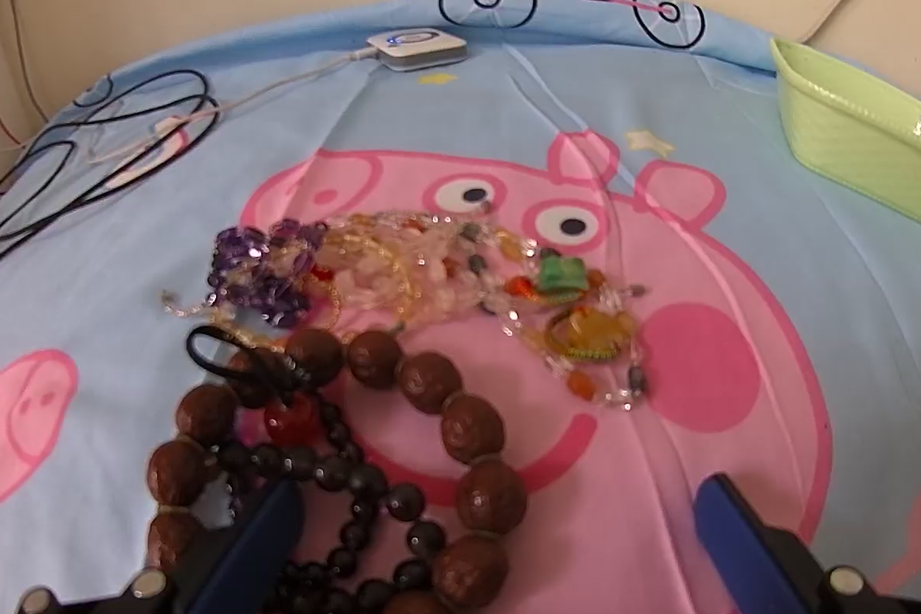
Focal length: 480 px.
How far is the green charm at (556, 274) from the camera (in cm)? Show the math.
Physical span ~ 1.5 cm
Opposite edges: (538, 274), (586, 274)
Apparent span = 586 - 538 = 48 px
Distance from the camera = focal length * physical span / apparent span = 480 * 1.5 / 48 = 15.0 cm
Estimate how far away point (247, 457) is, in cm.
10.5
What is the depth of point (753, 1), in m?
0.31
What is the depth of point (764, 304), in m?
0.15
